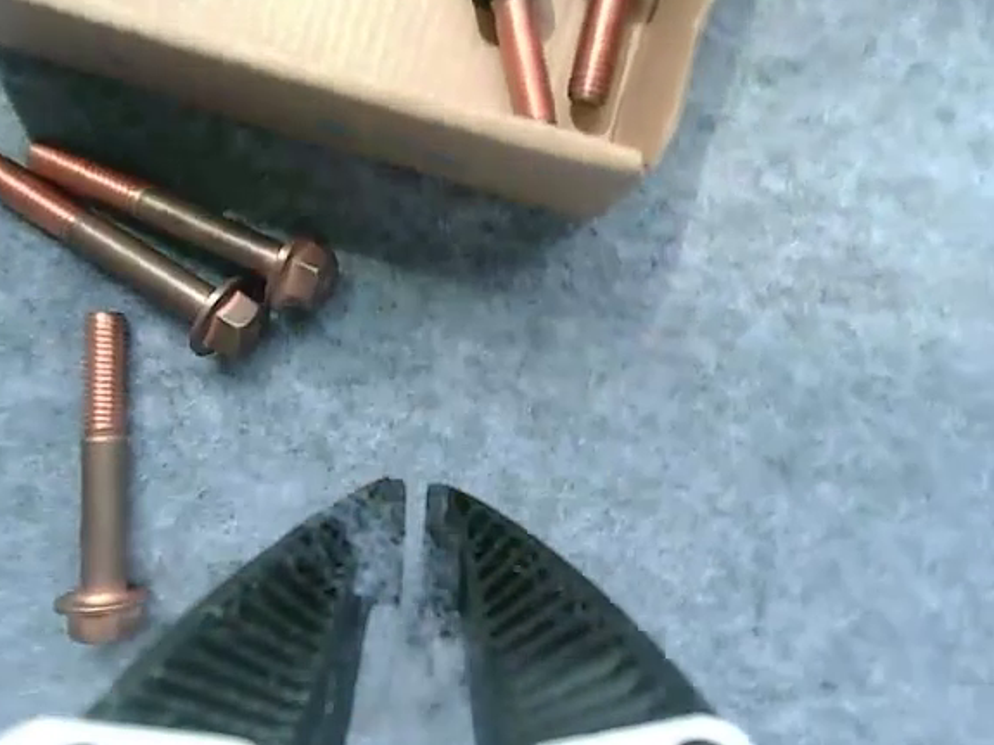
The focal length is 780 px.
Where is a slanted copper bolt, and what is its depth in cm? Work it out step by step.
Position in the image: (227, 320)
Edge pixels: (39, 178), (255, 345)
Span in the image = sqrt((255 - 39)^2 + (345 - 178)^2) = 273 px
Real span: about 6.4 cm
Depth = focal length * real span / span in the image = 780 * 6.4 / 273 = 18.3 cm
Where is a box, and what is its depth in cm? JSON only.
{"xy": [353, 47], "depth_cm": 18.4}
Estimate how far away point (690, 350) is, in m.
0.19
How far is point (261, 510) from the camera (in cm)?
18.6
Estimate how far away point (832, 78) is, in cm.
18.7
